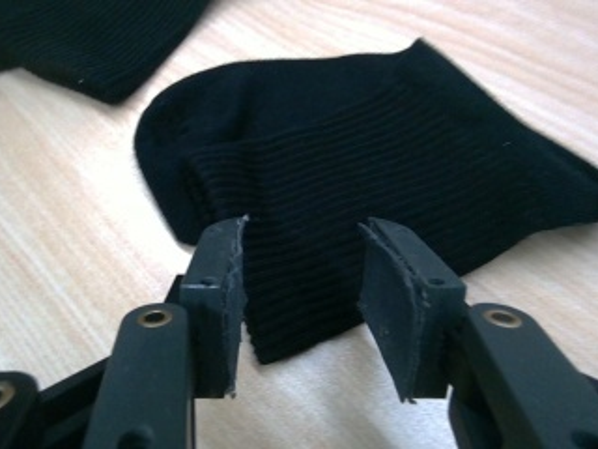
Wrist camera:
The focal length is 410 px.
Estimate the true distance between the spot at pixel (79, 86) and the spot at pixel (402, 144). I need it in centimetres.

13.5 centimetres

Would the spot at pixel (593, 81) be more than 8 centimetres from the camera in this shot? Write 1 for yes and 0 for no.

1

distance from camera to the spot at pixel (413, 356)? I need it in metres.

0.074 metres

